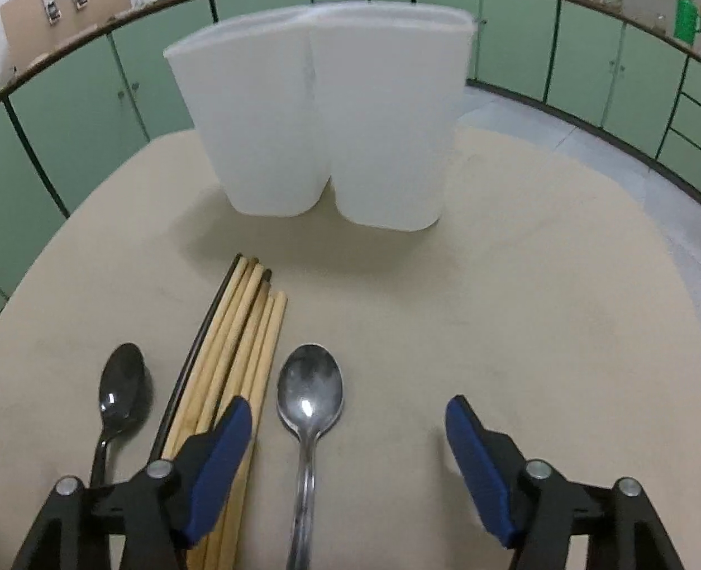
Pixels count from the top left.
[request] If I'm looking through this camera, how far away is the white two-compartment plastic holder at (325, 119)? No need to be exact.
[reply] ~16 cm.
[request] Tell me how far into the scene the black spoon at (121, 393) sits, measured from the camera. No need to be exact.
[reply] ~13 cm.
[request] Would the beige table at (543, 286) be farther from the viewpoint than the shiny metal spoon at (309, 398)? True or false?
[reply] True.
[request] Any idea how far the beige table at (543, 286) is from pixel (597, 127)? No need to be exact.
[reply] ~199 cm.
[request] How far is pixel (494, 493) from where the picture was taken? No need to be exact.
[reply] ~7 cm.
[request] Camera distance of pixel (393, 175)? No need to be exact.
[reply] ~17 cm.
